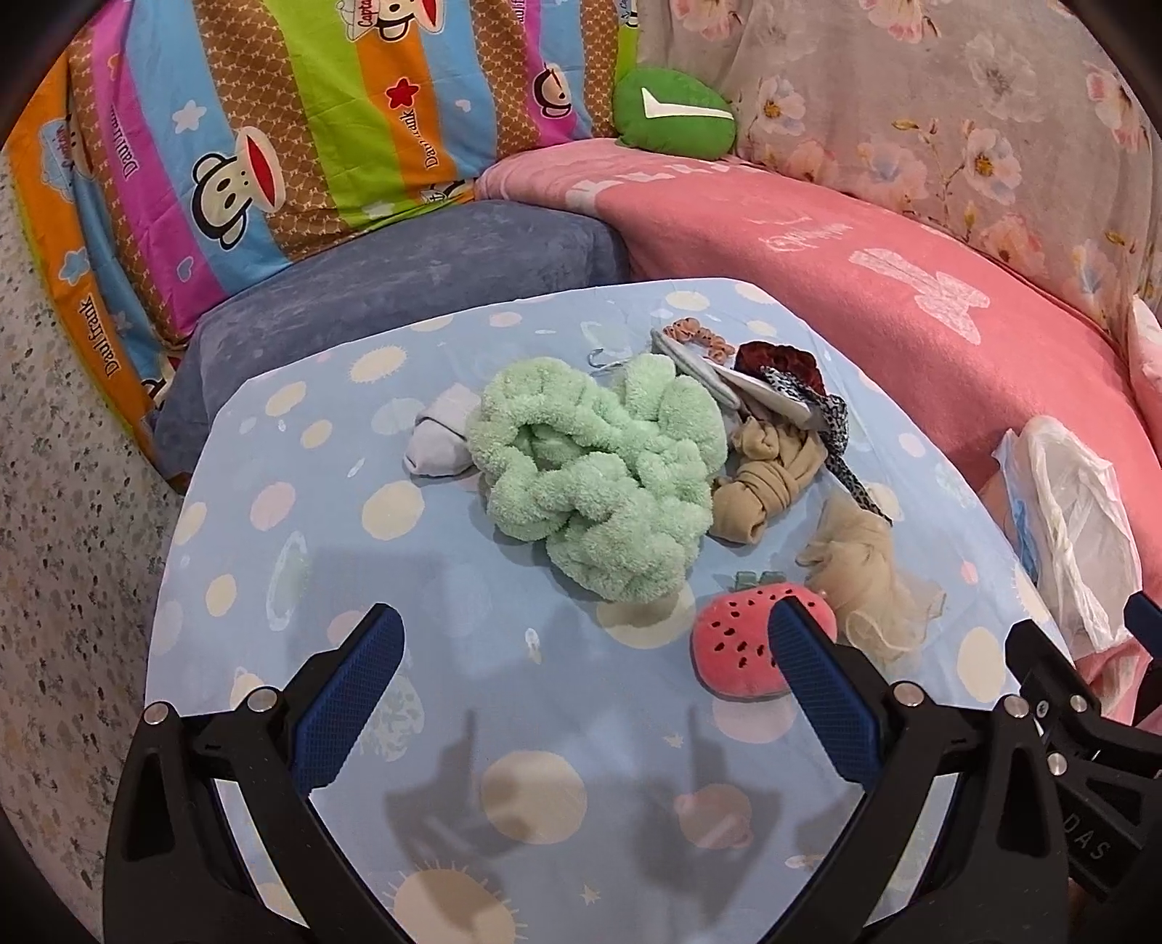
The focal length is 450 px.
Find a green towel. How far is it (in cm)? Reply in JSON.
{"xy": [602, 465], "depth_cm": 21.4}
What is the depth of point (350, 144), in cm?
58.3
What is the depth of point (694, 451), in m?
0.237
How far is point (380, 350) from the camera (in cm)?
42.4
